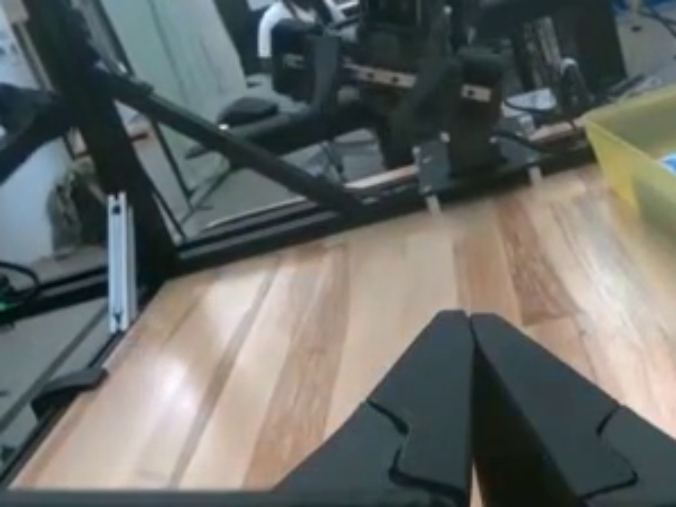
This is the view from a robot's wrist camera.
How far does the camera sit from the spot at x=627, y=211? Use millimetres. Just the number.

588

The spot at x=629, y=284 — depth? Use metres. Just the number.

0.487

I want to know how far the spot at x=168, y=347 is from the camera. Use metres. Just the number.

0.651

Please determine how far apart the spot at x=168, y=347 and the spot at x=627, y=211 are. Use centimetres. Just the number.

40.6

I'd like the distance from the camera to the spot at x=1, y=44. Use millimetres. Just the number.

4117

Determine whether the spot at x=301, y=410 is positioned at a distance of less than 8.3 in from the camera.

No

